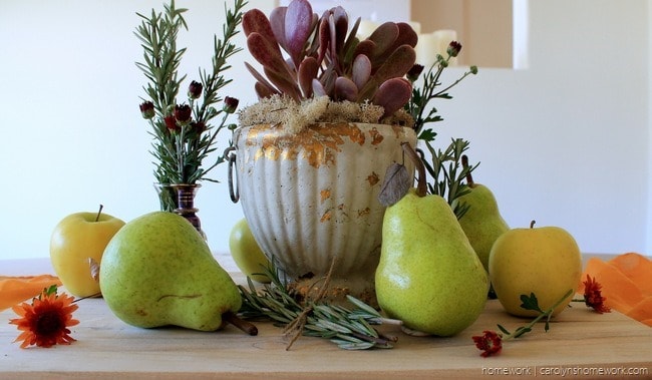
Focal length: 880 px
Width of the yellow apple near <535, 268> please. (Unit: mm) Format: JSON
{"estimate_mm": 74}
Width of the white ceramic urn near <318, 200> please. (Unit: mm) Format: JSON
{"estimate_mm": 140}
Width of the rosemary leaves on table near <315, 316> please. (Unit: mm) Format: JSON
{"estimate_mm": 41}
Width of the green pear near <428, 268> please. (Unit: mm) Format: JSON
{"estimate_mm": 75}
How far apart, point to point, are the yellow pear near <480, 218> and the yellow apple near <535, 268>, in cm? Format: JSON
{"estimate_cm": 12.1}
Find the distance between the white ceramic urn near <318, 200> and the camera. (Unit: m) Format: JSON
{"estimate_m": 0.699}
